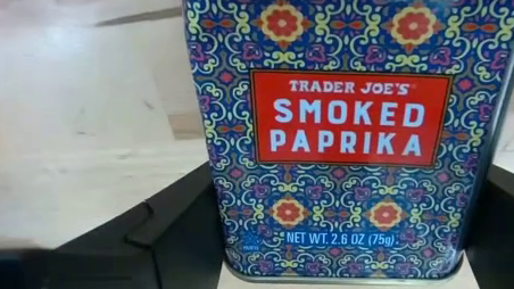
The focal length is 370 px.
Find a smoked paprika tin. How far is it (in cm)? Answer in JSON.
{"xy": [357, 18], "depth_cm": 6.1}
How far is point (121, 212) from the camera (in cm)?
15.6
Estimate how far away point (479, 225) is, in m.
0.091
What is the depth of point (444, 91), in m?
0.068
